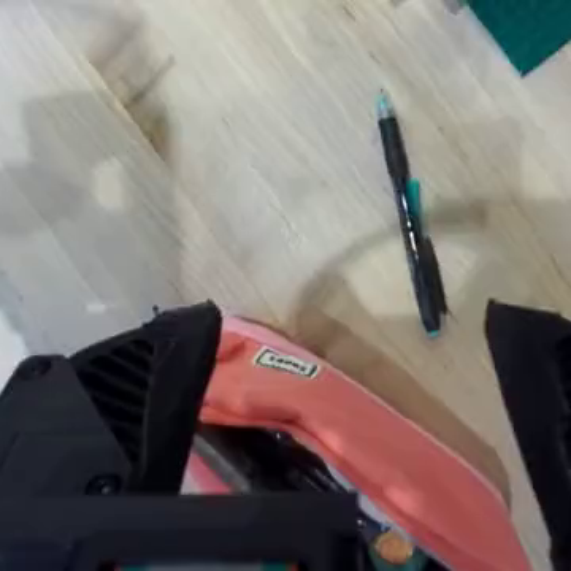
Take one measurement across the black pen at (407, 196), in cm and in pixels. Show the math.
True size ≈ 14.6 cm
Opposite edges: (384, 90), (438, 332)
Apparent size = √((438 - 384)² + (332 - 90)²) = 248 px
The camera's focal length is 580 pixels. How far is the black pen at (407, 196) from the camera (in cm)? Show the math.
Distance from the camera = focal length · true size / apparent size = 580 · 14.6 / 248 = 34.1 cm
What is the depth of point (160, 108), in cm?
36.6
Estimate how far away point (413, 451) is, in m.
0.297
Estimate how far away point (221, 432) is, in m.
0.299
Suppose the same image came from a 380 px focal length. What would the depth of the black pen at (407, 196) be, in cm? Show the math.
Distance from the camera = focal length · true size / apparent size = 380 · 14.6 / 248 = 22.4 cm
